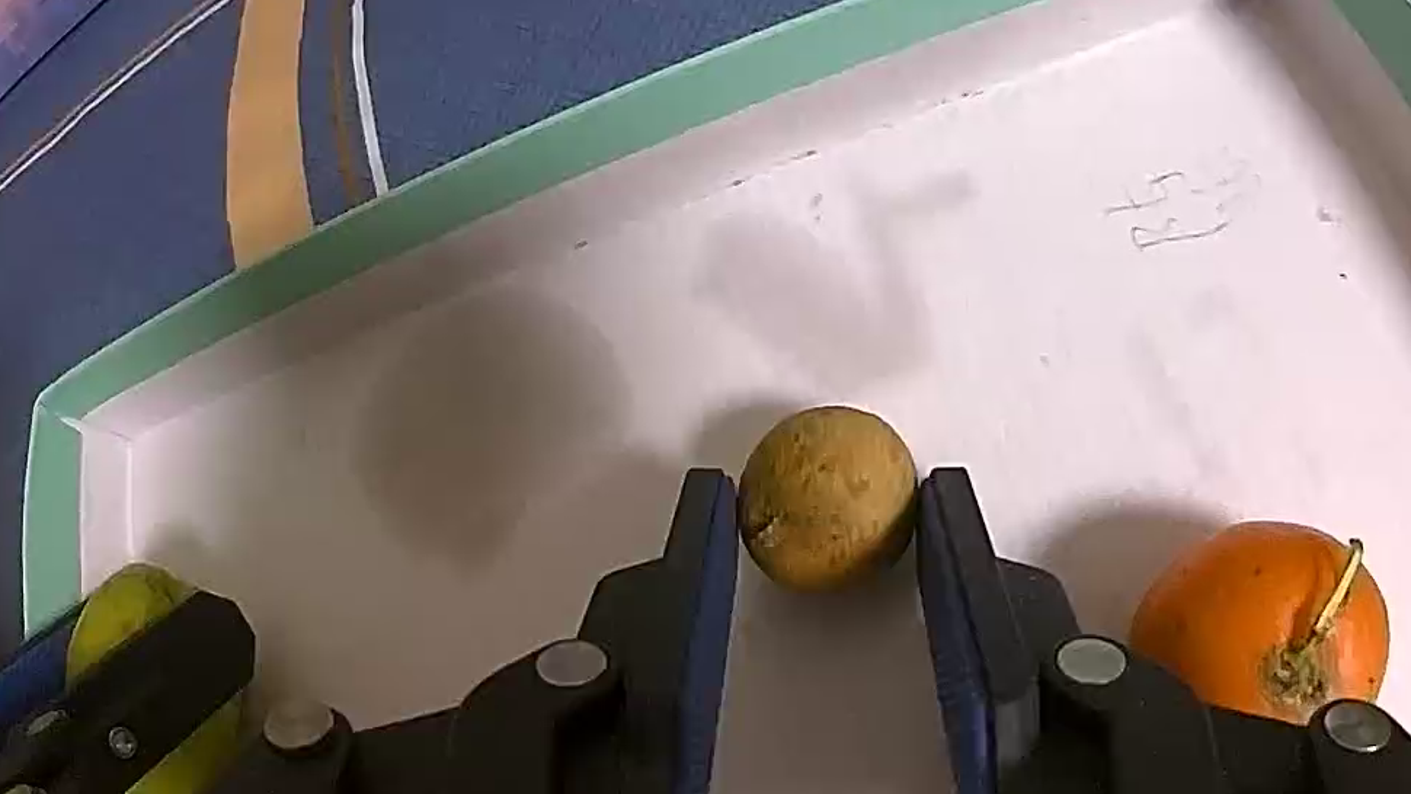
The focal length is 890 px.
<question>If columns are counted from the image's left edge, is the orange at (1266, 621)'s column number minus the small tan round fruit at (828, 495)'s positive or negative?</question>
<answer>positive</answer>
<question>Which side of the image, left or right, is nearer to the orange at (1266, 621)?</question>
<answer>right</answer>
